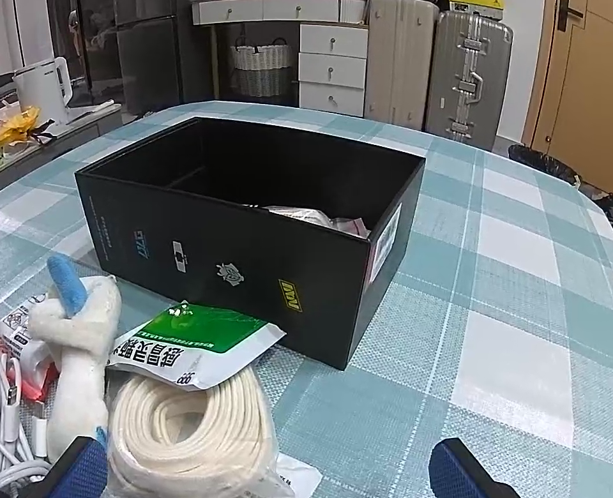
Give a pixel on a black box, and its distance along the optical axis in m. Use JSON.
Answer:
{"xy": [251, 223], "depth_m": 0.165}

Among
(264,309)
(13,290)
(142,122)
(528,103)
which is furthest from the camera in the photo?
(528,103)

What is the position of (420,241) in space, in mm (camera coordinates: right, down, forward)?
(87, -8, 293)

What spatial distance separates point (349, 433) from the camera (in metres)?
0.156

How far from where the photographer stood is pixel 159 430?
0.406ft

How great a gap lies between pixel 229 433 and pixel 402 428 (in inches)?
3.19

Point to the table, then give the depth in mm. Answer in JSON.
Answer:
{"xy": [506, 338], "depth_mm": 213}

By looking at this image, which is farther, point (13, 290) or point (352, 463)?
point (13, 290)

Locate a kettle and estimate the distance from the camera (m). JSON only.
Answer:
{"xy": [46, 83], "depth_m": 0.911}

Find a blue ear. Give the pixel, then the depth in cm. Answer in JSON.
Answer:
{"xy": [68, 286], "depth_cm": 15.5}

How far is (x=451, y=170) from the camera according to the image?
1.435 ft

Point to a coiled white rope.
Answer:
(193, 434)

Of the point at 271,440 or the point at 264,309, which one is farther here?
the point at 264,309

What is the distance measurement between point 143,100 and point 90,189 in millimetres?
2489

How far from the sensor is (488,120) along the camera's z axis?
5.337 feet

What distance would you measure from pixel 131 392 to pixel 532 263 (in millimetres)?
303

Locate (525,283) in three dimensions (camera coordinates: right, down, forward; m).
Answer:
(0.165, 0.018, 0.263)

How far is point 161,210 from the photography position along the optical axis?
18.7 centimetres

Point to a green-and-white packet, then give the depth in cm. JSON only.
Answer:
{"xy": [200, 345], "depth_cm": 15.3}

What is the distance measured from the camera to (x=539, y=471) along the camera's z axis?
0.140m

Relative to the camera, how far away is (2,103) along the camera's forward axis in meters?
1.208

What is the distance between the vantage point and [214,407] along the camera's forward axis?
0.134 metres

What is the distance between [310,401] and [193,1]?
2.365m
